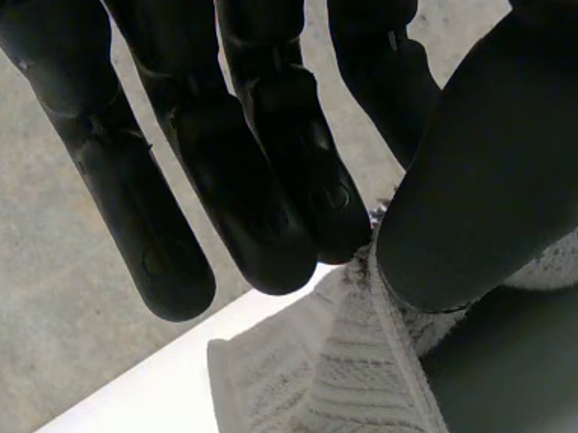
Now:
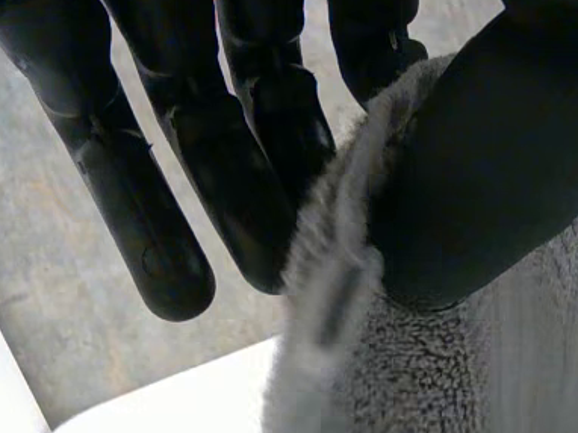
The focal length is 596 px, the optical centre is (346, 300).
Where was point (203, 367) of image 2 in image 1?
[113, 382]
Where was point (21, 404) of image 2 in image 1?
out of view
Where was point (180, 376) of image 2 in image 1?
[91, 396]
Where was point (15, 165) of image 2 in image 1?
out of view
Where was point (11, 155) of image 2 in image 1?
out of view
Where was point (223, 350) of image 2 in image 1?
[131, 359]
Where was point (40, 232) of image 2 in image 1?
out of view
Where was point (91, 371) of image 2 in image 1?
out of view
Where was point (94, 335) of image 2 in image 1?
out of view
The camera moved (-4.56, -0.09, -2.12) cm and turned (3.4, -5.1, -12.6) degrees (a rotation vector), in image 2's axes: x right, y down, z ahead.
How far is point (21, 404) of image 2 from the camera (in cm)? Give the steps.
Same point in image 1: out of view, so can't triangulate
Depth by eye: about 58.0 cm
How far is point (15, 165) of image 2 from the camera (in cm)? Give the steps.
Same point in image 1: out of view, so can't triangulate
Depth by eye: about 58.5 cm
